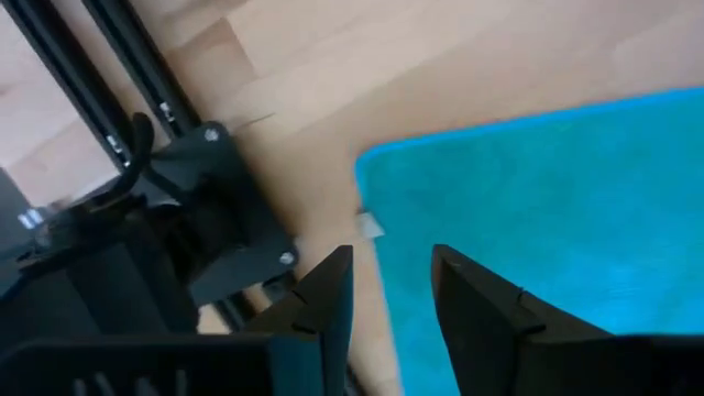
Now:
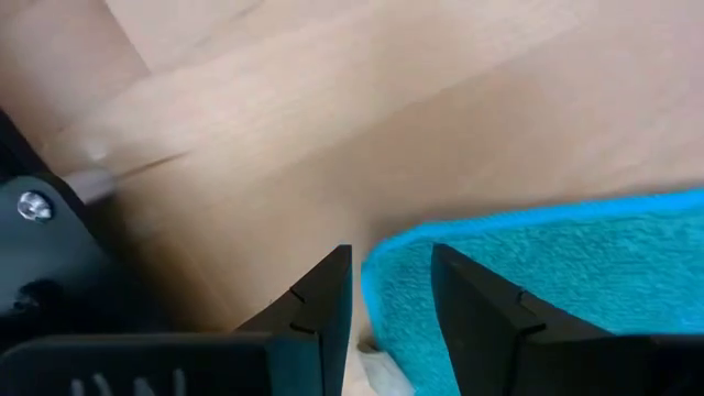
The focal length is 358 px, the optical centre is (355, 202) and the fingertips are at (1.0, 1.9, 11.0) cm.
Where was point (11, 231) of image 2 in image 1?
[198, 147]
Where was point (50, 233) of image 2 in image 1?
[216, 148]
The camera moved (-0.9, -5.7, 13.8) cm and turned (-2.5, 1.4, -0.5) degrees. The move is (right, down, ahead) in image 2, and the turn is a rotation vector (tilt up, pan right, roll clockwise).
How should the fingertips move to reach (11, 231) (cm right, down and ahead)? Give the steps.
In image 1: (198, 147)
Lens distortion: small
With the camera's turn undone = (198, 147) rotated by (2.5, -1.4, 0.5) degrees = (187, 129)
Parallax in x = 187 - 11 = 176 px
Pixels from centre = 187 - 355 = -168 px
Depth = (focal length · move right - pixels from centre · move ahead) / parallax = (358 · (-0.9) - (-168) · 13.8) / 176 = (-322.2 - (-2318.4)) / 176 = 1996.2 / 176 = 11.3 cm
Right of the camera = (x - centre x) · depth / focal length = (11 - 355) · 11.3 / 358 = -10.9 cm
Down from the camera = (y - centre y) · depth / focal length = (231 - 202) · 11.3 / 358 = 0.9 cm
Offset = (right, down, depth) - fingertips = (-10.9, 0.9, 11.3) - (1.0, 1.9, 11.0) = (-11.9, -1.0, 0.3) cm
Between the fingers? no
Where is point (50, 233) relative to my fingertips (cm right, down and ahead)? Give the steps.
In image 1: (216, 148)
Lens distortion: small
With the camera's turn undone = (216, 148) rotated by (2.5, -1.4, 0.5) degrees = (205, 130)
Parallax in x = 205 - 50 = 155 px
Pixels from centre = 205 - 355 = -150 px
Depth = (focal length · move right - pixels from centre · move ahead) / parallax = (358 · (-0.9) - (-150) · 13.8) / 155 = (-322.2 - (-2070)) / 155 = 1747.8 / 155 = 11.3 cm
Right of the camera ≈ -9.8 cm
Down from the camera ≈ 1.0 cm
Offset = (right, down, depth) - fingertips = (-9.8, 1.0, 11.3) - (1.0, 1.9, 11.0) = (-10.8, -0.9, 0.3) cm
Between the fingers? no
